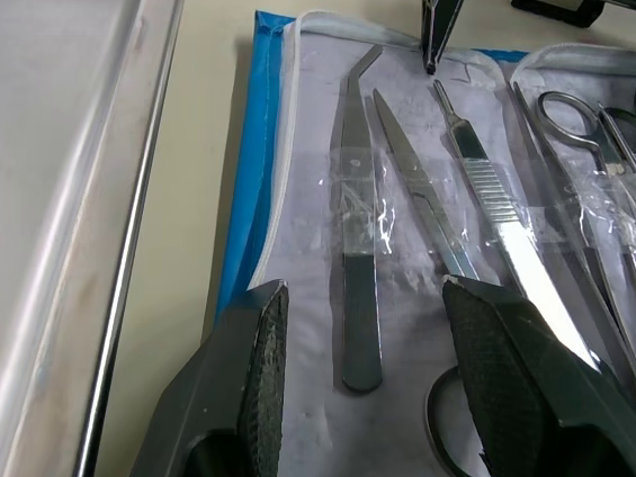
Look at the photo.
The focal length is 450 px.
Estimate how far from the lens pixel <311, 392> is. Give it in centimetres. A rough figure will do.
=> 10
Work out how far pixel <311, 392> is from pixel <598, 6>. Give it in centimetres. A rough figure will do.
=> 21
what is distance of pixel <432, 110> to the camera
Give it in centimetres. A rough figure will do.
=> 15
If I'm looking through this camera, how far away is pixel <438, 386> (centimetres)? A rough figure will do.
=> 10
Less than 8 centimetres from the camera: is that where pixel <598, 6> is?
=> No
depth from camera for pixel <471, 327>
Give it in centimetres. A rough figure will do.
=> 9
